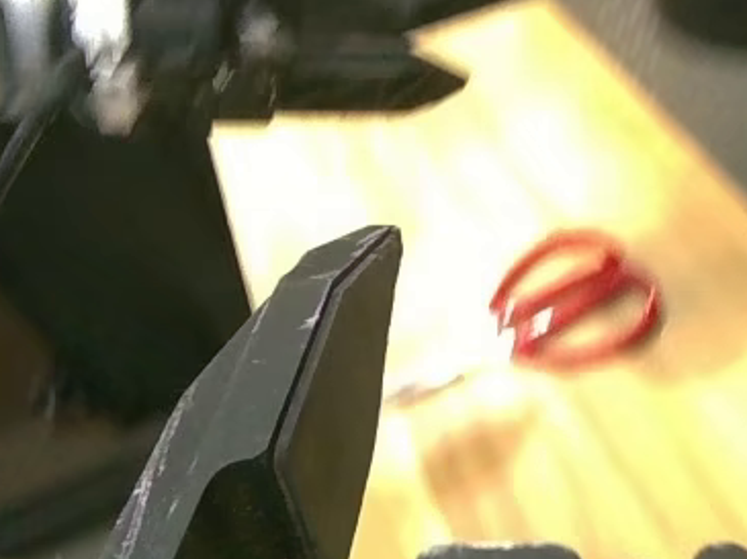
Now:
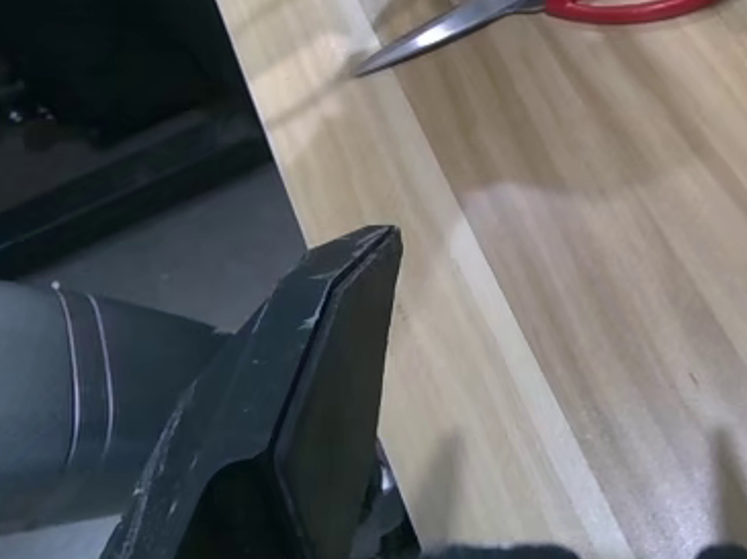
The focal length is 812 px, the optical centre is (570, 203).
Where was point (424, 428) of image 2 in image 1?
out of view
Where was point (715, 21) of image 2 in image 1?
[640, 365]
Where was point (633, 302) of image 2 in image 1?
out of view
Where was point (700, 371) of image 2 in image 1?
out of view
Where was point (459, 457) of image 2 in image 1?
out of view
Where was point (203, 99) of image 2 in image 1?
hidden
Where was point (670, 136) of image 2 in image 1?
[602, 461]
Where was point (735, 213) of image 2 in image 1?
[649, 525]
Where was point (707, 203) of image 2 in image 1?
[628, 517]
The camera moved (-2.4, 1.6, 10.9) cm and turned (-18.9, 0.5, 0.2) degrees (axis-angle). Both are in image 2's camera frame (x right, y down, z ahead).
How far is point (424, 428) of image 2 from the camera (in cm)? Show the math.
In image 1: out of view, so can't triangulate
Estimated depth ≈ 24.8 cm
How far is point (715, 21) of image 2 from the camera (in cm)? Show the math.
In image 1: (640, 365)
Lens distortion: small
Corrected for the turn = (640, 365) rotated by (18.9, -0.5, -0.2) degrees = (632, 94)
Shift in x = 632 - 715 = -83 px
Pixels from centre = 632 - 570 = 62 px
Depth = (focal length · move right - pixels from centre · move ahead) / shift = (812 · (-2.4) - 62 · 10.9) / (-83) = (-1948.8 - 675.8) / (-83) = -2624.6 / (-83) = 31.6 cm
